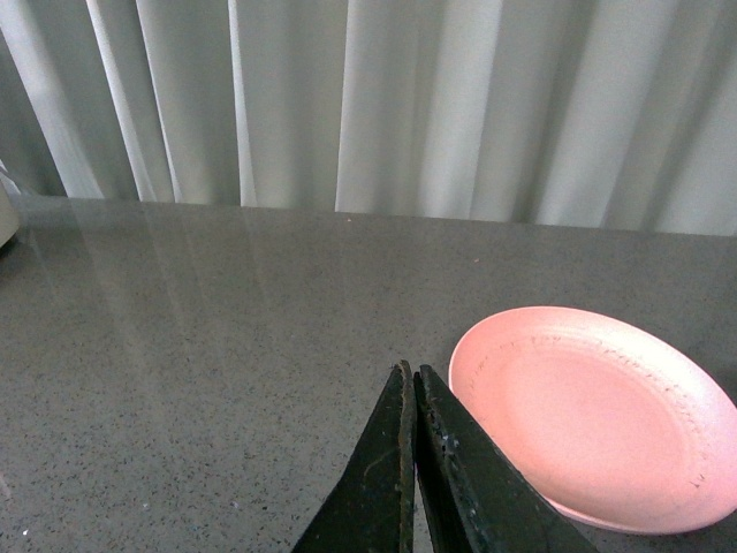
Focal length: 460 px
Q1. quick check: the surface at (521, 195) or the surface at (639, 343) closer to cam?
A1. surface at (639, 343)

Q2. Which is the closer of the two, the surface at (473, 531) or the surface at (650, 411)?
A2. surface at (473, 531)

Q3. Depth to the surface at (510, 484), please. Measure in mm. Just the number.
A3. 65

Q4. Need the closer of the surface at (274, 411) and the surface at (456, 483) to the camera.
A4. surface at (456, 483)

